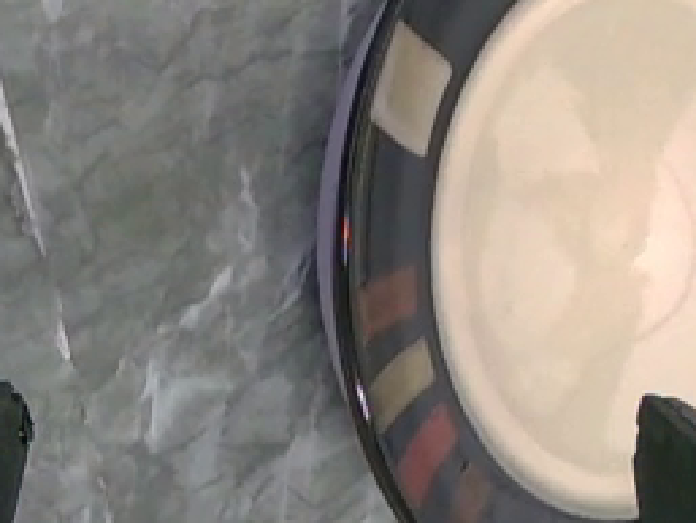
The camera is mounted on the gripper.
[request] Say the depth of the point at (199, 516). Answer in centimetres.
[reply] 26.1 centimetres
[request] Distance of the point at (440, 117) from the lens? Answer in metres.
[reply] 0.248 metres
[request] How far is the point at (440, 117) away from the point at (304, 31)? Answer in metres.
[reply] 0.045 metres
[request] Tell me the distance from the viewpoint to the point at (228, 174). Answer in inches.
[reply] 10.2 inches
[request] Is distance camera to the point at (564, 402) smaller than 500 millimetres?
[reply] Yes
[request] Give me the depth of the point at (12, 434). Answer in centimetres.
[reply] 14.6 centimetres
